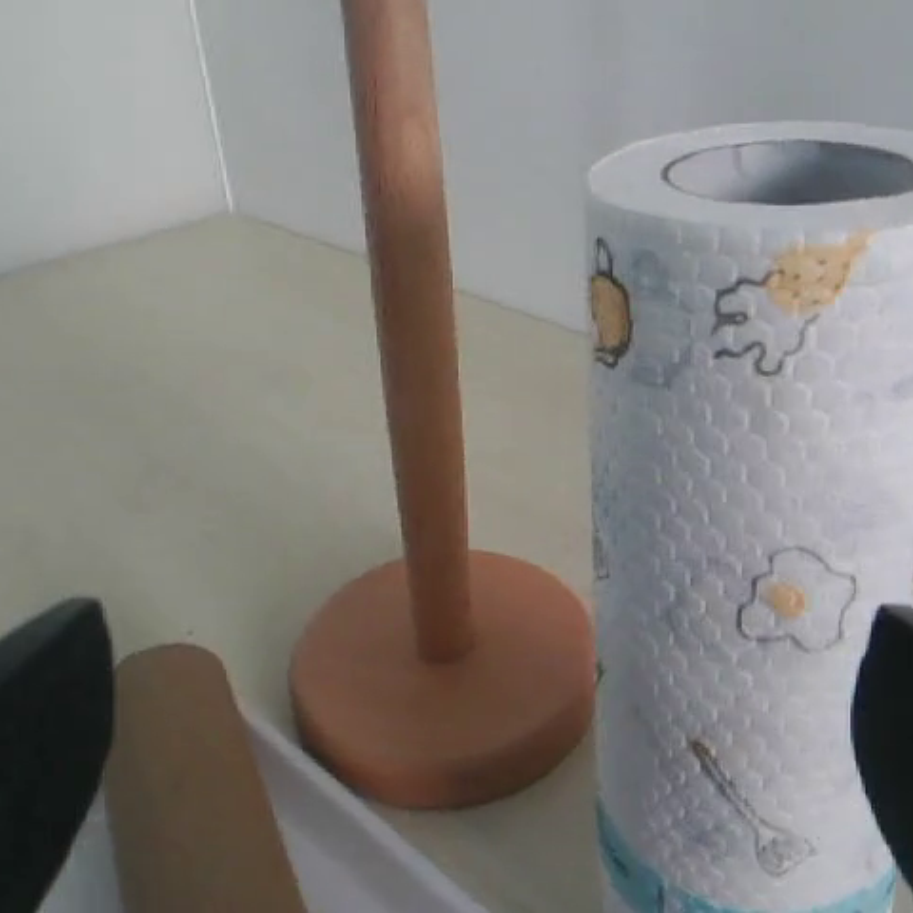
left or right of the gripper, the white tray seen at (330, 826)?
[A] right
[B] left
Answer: [B]
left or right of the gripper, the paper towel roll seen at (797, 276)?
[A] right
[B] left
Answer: [A]
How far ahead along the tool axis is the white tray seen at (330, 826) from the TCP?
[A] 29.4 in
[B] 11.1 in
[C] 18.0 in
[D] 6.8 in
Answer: [D]
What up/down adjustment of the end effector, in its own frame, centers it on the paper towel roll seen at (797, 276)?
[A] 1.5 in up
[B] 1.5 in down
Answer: [A]
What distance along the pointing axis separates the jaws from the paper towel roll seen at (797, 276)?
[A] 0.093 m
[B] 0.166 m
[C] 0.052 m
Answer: [C]
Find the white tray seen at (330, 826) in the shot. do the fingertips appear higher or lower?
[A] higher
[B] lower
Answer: [A]
